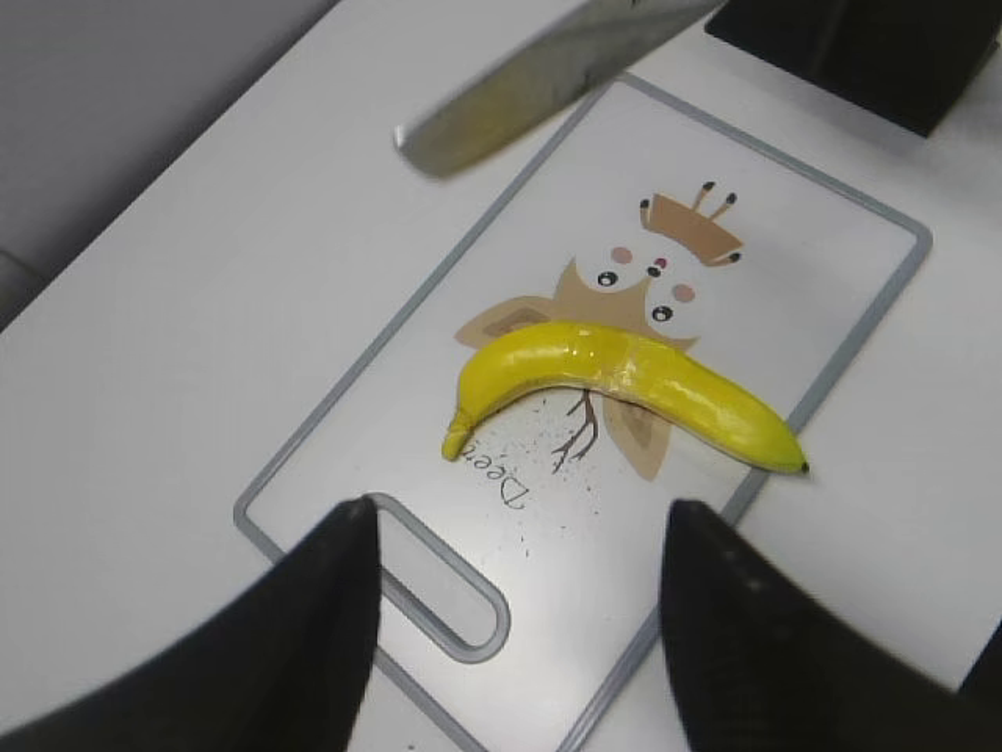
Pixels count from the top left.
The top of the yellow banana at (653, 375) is 3.6 cm above the tabletop.
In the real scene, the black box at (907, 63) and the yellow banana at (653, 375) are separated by 23.3 cm, point to point.
